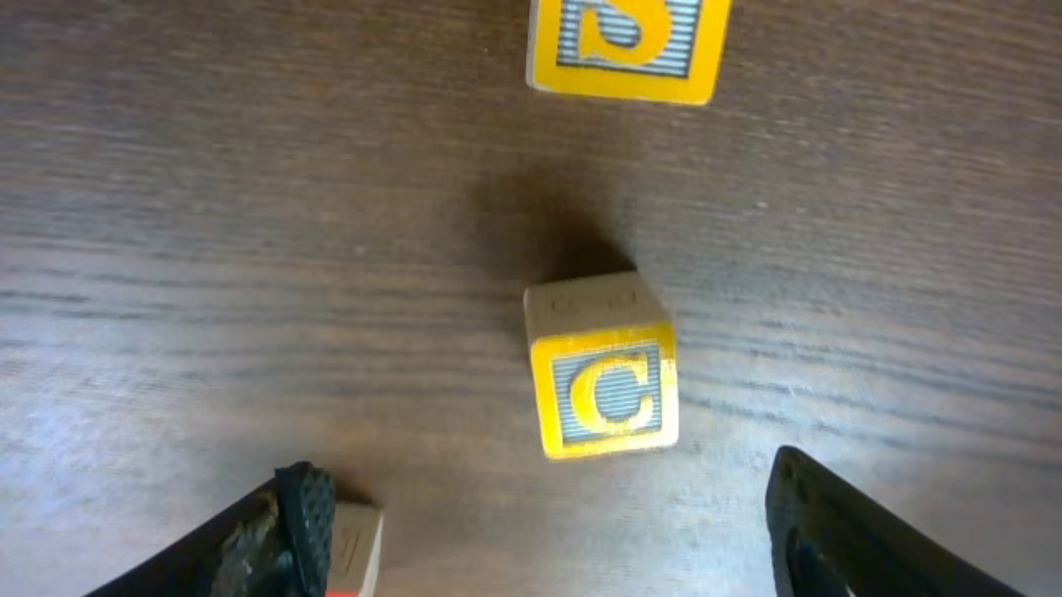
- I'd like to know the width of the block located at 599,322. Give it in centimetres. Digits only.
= 2.9
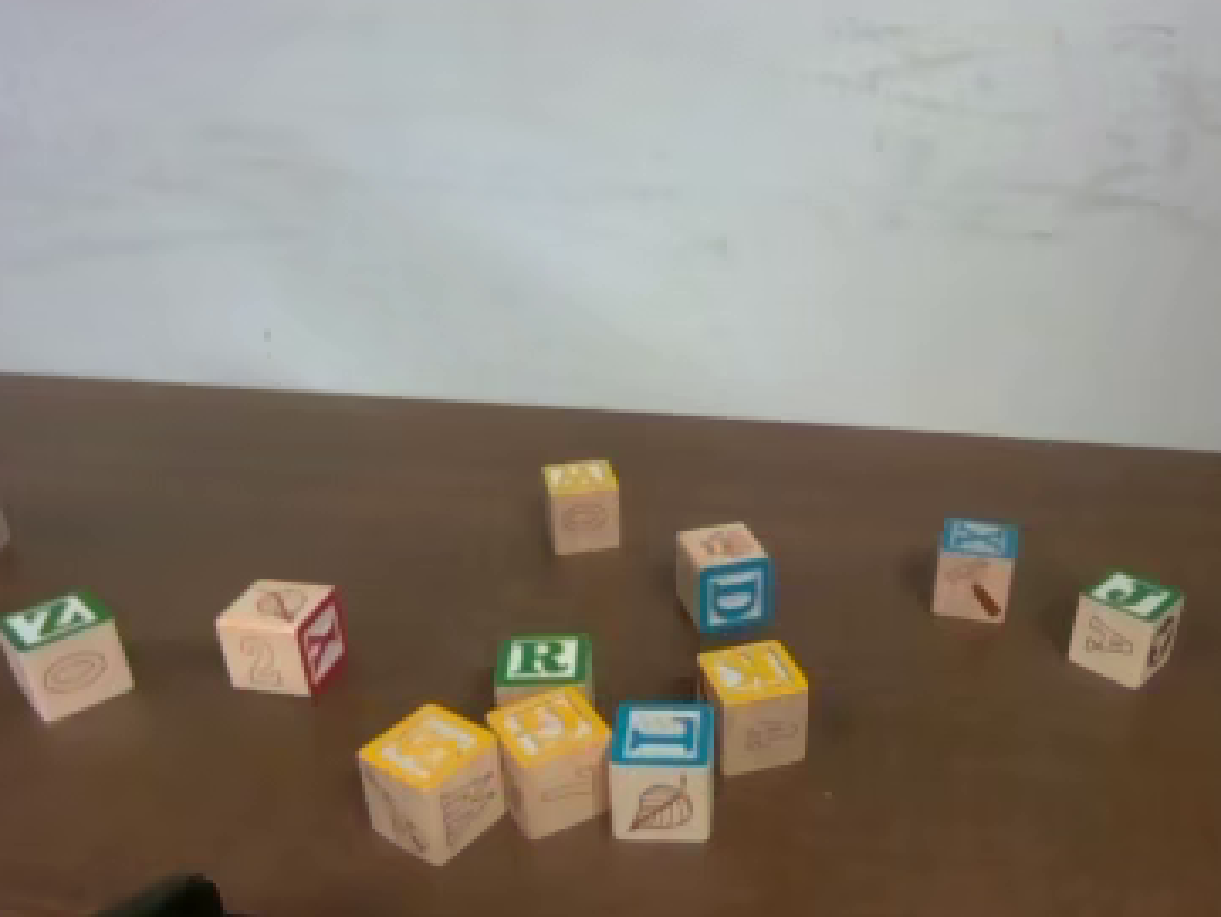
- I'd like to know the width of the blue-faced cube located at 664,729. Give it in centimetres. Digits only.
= 3.0
